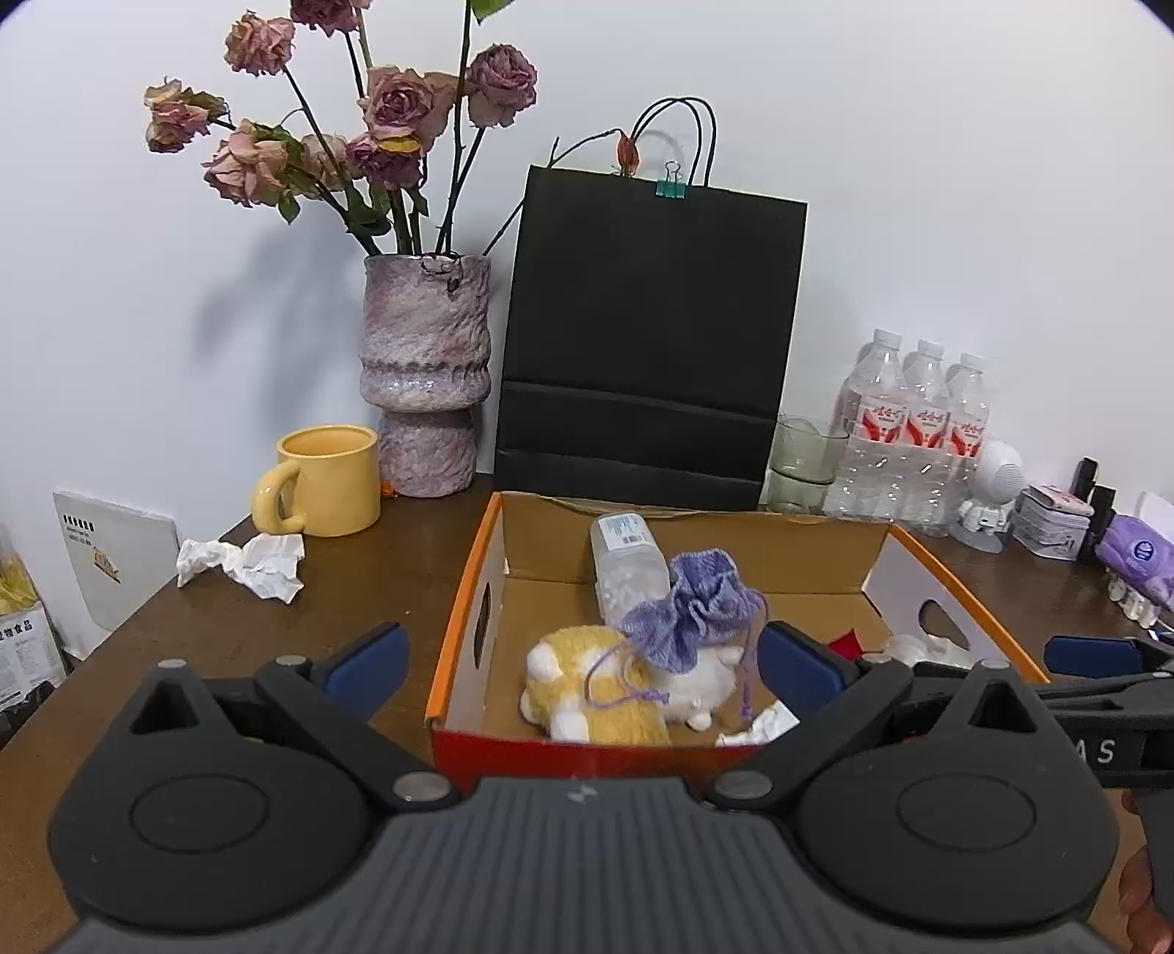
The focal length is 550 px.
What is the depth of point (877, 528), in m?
0.410
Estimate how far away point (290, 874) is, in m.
0.039
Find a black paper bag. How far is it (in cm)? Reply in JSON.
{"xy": [646, 344], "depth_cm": 46.7}
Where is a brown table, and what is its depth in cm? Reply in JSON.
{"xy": [352, 587], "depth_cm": 38.3}
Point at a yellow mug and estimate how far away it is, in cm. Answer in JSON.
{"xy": [326, 481], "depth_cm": 42.3}
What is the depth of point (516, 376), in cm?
48.0
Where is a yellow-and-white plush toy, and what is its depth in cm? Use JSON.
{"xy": [587, 690], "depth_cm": 23.0}
